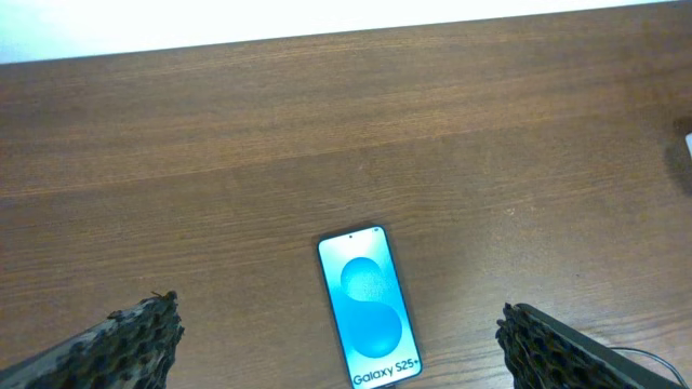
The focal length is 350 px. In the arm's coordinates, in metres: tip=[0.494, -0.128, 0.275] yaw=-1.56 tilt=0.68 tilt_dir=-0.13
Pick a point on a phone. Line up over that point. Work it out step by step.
Phone: at (361, 280)
Spot straight below the gripper: (316, 283)
Offset right in the image ≈ 0.047 m
Offset up in the image ≈ 0.004 m
Image right, in the arm's axes = (cos(yaw), sin(yaw)) = (cos(-1.56), sin(-1.56)) = (0.011, -1.000)
Image up, in the arm's axes = (-sin(yaw), cos(yaw)) = (1.000, 0.011)
Move = offset right * image right + offset up * image up = 0.047 * (0.011, -1.000) + 0.004 * (1.000, 0.011) = (0.005, -0.047) m
Goal = tip + move = (0.494, -0.128) + (0.005, -0.047) = (0.499, -0.175) m
Distance to move = sqrt(0.005^2 + (-0.047)^2) = 0.047 m
Lined up before the move (within 0.02 m)? 0.047 >= 0.02, so no
